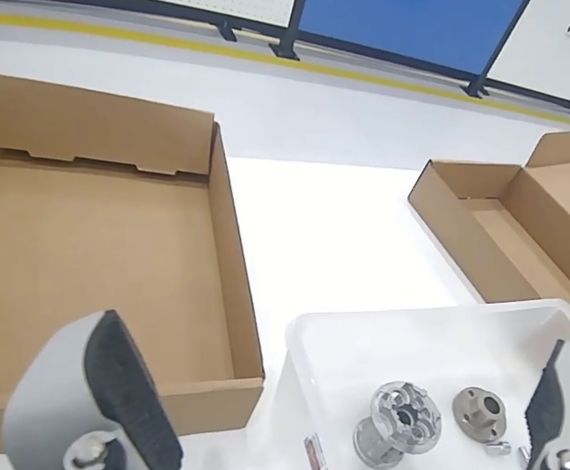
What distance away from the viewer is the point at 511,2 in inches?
94.93

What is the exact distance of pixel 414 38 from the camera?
2428 millimetres

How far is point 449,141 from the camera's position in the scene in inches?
86.27

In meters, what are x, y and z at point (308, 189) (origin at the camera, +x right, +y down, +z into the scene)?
(0.031, -0.058, 0.581)

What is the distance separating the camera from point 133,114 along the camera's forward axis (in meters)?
0.467

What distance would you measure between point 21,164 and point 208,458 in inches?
14.01

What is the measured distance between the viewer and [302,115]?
1.960 m

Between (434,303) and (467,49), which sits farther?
(467,49)

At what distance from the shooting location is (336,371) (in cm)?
36.0

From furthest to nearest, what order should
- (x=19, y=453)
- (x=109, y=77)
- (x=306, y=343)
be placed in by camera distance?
(x=109, y=77) > (x=306, y=343) > (x=19, y=453)

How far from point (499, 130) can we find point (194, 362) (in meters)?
2.614

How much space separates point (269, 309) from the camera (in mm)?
416

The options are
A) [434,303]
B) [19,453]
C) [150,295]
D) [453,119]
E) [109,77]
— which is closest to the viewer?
[19,453]

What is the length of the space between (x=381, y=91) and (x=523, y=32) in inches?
39.40

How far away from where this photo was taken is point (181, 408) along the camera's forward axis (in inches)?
10.69

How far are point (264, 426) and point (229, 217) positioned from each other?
190 mm

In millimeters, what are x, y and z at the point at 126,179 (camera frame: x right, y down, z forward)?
(-168, -58, 493)

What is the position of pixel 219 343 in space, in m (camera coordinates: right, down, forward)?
(-0.058, 0.093, 0.371)

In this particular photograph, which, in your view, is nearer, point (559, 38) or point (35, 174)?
point (35, 174)

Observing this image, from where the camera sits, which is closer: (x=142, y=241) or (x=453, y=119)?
(x=142, y=241)

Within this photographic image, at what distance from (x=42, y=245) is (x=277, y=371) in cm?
23.8

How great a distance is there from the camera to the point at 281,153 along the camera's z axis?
170.9 centimetres

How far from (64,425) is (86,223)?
0.383 meters
